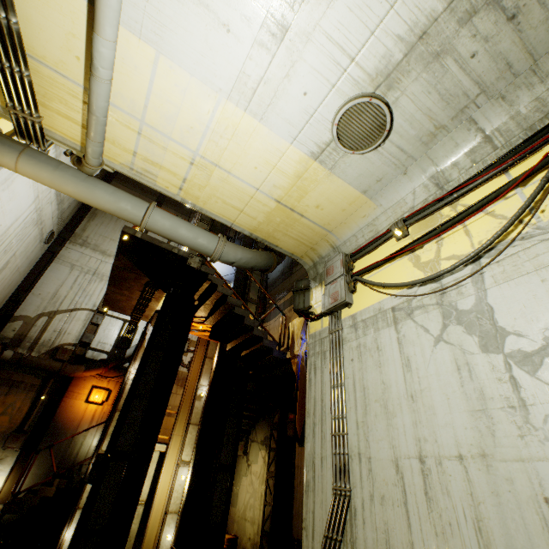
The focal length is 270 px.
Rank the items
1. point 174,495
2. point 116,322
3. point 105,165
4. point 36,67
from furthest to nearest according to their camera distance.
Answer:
point 116,322, point 174,495, point 105,165, point 36,67

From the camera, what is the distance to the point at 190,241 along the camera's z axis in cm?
553

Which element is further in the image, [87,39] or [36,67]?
[36,67]

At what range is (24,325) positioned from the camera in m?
12.6

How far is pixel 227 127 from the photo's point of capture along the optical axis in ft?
13.6

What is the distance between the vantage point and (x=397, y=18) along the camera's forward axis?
3.02m

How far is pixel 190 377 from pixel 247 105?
1218 centimetres

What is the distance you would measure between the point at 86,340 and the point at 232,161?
13.3 metres

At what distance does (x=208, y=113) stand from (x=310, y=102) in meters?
1.50

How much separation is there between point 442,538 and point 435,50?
202 inches

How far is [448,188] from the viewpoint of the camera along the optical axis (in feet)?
13.4

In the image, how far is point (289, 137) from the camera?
4191mm

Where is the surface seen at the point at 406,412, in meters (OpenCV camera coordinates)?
(1.59, 1.66, 3.31)

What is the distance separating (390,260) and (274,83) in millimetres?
3053

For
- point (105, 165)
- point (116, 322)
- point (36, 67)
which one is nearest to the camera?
point (36, 67)

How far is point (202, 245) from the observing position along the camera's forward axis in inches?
221

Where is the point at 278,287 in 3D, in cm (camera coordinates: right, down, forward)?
(23, 78, 1603)

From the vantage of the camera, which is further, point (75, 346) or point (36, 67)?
point (75, 346)

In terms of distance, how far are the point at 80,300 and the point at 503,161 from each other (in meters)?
17.2

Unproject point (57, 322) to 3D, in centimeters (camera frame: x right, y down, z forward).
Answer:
(-1057, 236, 1334)

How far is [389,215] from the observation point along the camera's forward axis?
16.0ft

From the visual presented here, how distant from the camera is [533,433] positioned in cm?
232
